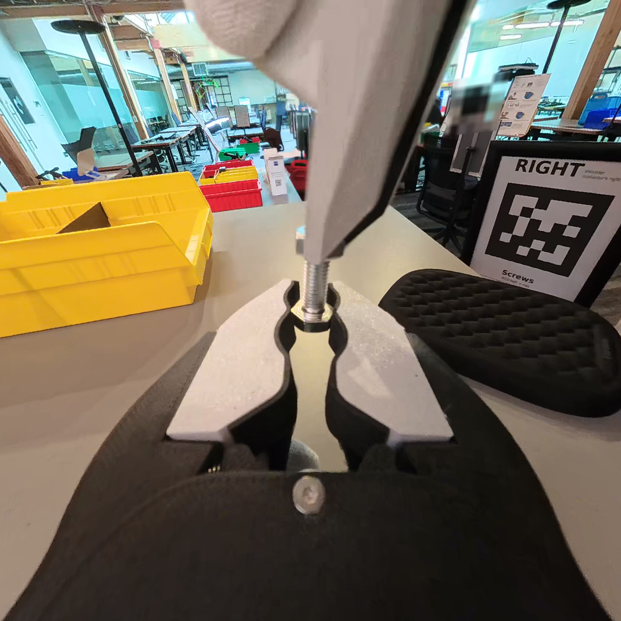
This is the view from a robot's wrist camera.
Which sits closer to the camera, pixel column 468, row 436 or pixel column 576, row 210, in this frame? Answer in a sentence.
Pixel column 468, row 436 is nearer.
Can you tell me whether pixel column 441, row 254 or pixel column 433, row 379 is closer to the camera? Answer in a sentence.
The nearer one is pixel column 433, row 379.
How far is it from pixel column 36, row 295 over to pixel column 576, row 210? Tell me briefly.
Roughly 76.0 cm in a straight line.
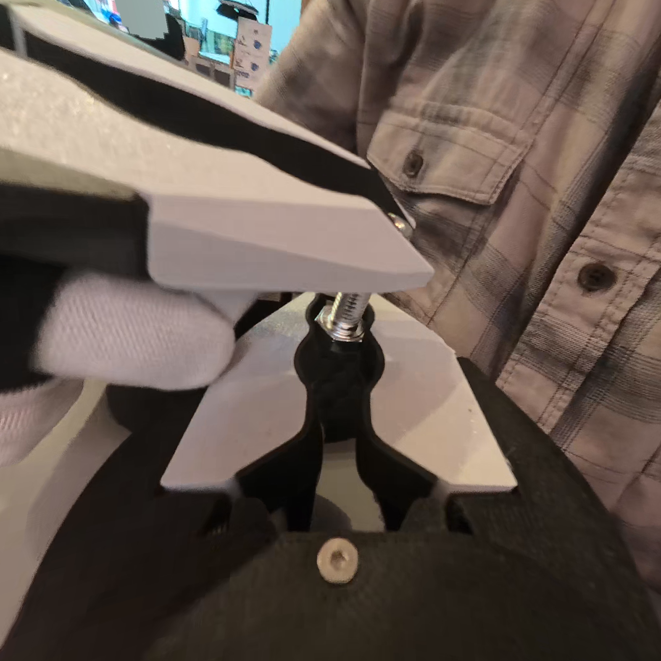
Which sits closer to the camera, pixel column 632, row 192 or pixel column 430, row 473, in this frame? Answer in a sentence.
Pixel column 430, row 473 is nearer.
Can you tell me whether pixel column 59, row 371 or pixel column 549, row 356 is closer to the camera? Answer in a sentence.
The nearer one is pixel column 59, row 371.
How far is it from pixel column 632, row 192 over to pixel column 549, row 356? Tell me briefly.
Roughly 7.2 cm in a straight line.
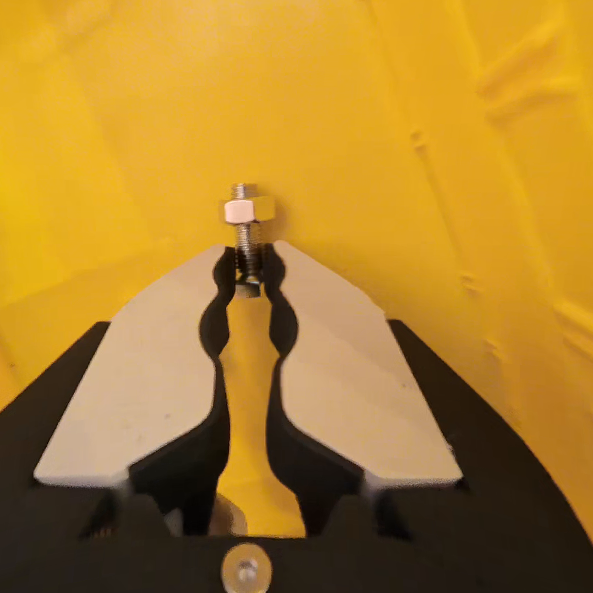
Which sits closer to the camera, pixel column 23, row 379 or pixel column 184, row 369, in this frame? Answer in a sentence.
Pixel column 184, row 369 is nearer.
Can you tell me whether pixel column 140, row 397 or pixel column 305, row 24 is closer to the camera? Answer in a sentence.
The nearer one is pixel column 140, row 397.
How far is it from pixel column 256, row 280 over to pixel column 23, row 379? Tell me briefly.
Roughly 12.3 cm in a straight line.
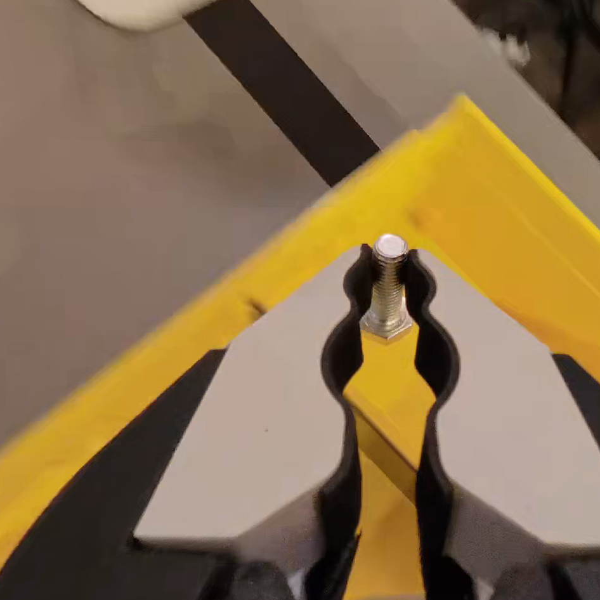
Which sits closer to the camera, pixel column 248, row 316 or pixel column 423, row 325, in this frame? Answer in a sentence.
Pixel column 423, row 325 is nearer.
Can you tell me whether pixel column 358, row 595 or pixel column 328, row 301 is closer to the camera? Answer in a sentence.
The nearer one is pixel column 328, row 301.
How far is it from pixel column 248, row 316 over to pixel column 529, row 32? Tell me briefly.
Roughly 209.3 cm in a straight line.
